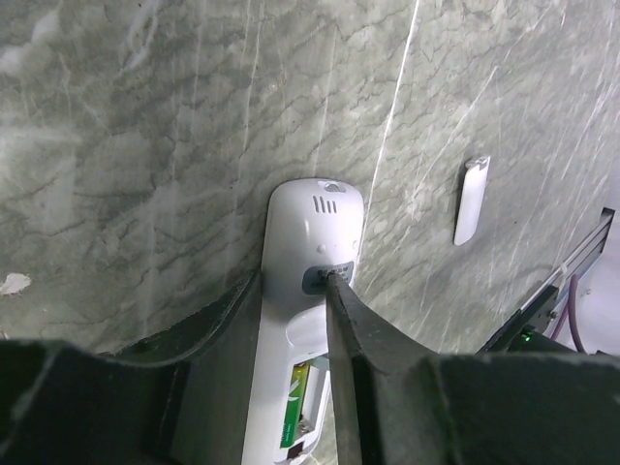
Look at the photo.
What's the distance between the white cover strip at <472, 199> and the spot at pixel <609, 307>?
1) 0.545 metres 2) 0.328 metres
1
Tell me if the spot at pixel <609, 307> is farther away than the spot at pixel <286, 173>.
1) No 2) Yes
2
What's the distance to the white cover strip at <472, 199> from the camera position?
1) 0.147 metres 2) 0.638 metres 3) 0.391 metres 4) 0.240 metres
4
